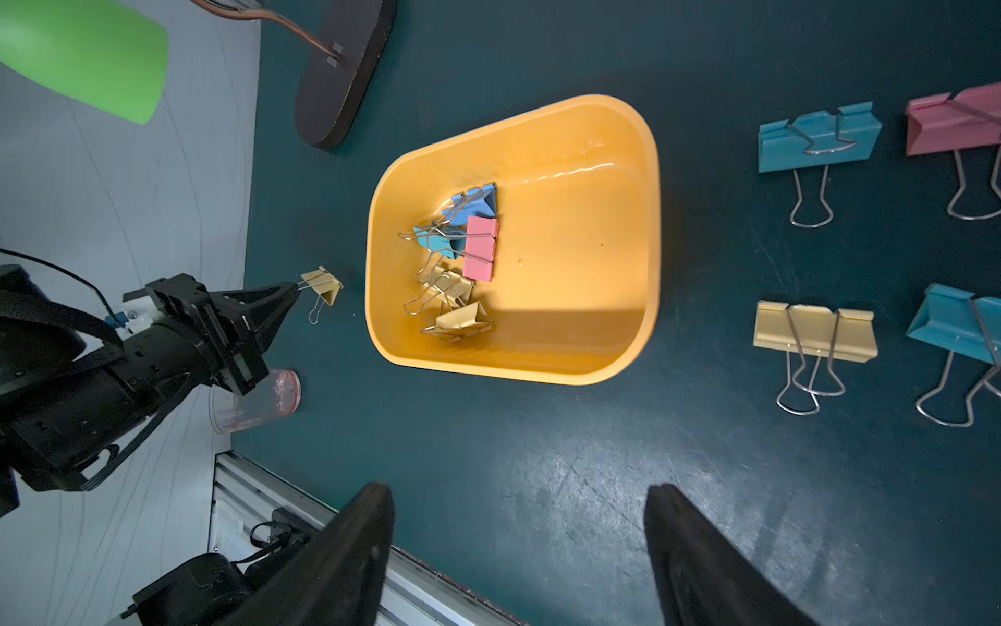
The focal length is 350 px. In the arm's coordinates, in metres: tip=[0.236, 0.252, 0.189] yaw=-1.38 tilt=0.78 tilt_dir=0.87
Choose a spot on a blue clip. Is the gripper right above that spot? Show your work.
Blue clip: at (821, 140)
Spot straight below the gripper: (646, 411)
Offset right in the picture ≈ 0.102 m
Offset up in the picture ≈ 0.149 m
Picture right, in the arm's axes = (cos(yaw), sin(yaw)) = (cos(-1.38), sin(-1.38)) = (0.190, -0.982)
Picture up, in the arm's axes = (-sin(yaw), cos(yaw)) = (0.982, 0.190)
Move = offset right × picture right + offset up × picture up = 0.102 × (0.190, -0.982) + 0.149 × (0.982, 0.190) = (0.166, -0.072) m
Target = tip + move = (0.236, 0.252) + (0.166, -0.072) = (0.402, 0.180) m
Distance to move = √(0.166² + (-0.072)²) = 0.181 m
Lined up (within 0.02 m)? 0.181 ≥ 0.02, so no
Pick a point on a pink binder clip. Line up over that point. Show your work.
Pink binder clip: at (477, 266)
Spot straight below the gripper: (646, 411)
Offset right in the picture ≈ -0.134 m
Offset up in the picture ≈ 0.108 m
Picture right, in the arm's axes = (cos(yaw), sin(yaw)) = (cos(-1.38), sin(-1.38)) = (0.190, -0.982)
Picture up, in the arm's axes = (-sin(yaw), cos(yaw)) = (0.982, 0.190)
Move = offset right × picture right + offset up × picture up = -0.134 × (0.190, -0.982) + 0.108 × (0.982, 0.190) = (0.081, 0.152) m
Target = tip + move = (0.236, 0.252) + (0.081, 0.152) = (0.317, 0.404) m
Distance to move = √(0.081² + 0.152²) = 0.172 m
Lined up before moving (within 0.02 m)? 0.172 ≥ 0.02, so no
